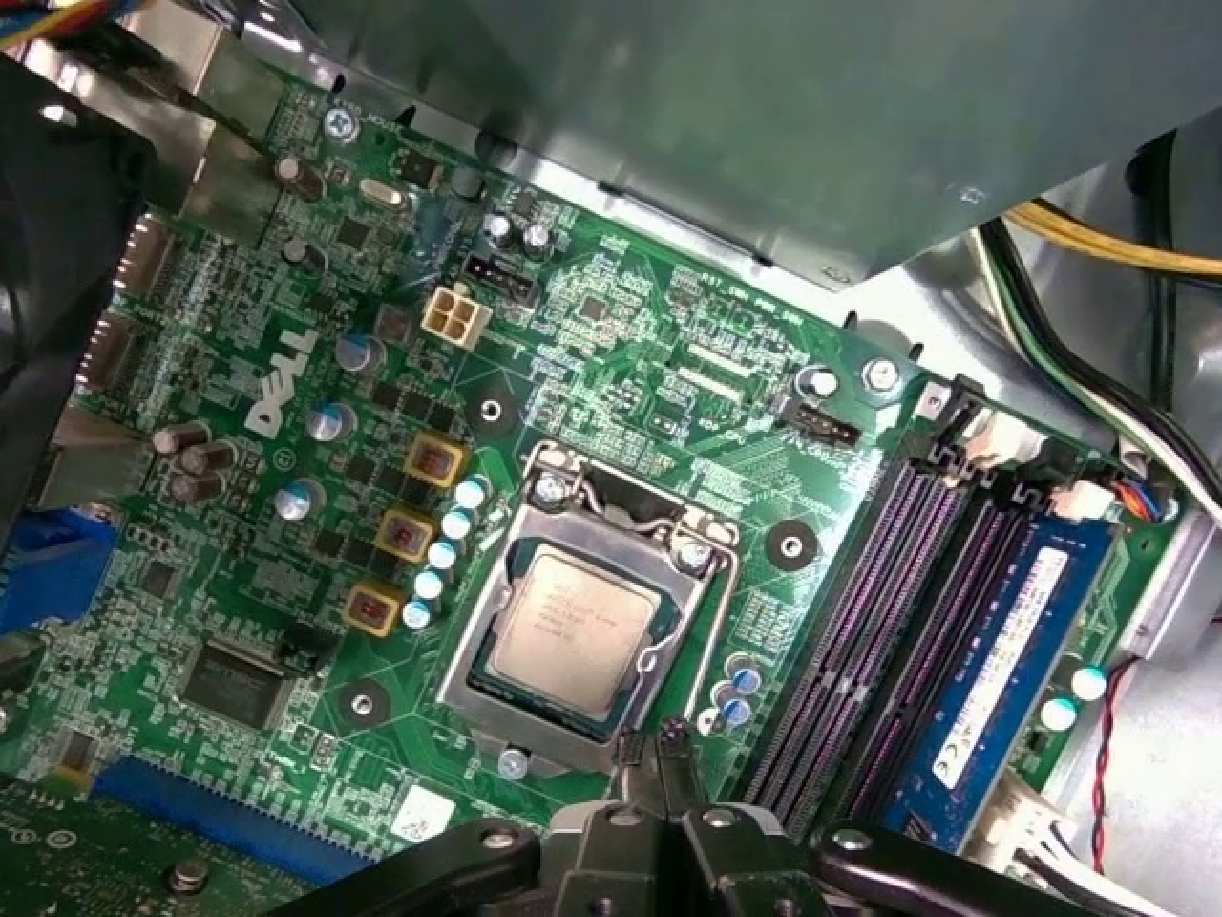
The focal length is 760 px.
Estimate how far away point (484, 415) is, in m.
0.172
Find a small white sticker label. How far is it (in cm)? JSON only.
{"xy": [986, 692], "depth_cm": 15.7}
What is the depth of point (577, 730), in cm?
17.3
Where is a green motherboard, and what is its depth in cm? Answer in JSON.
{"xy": [621, 352], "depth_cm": 17.2}
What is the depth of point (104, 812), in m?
0.161
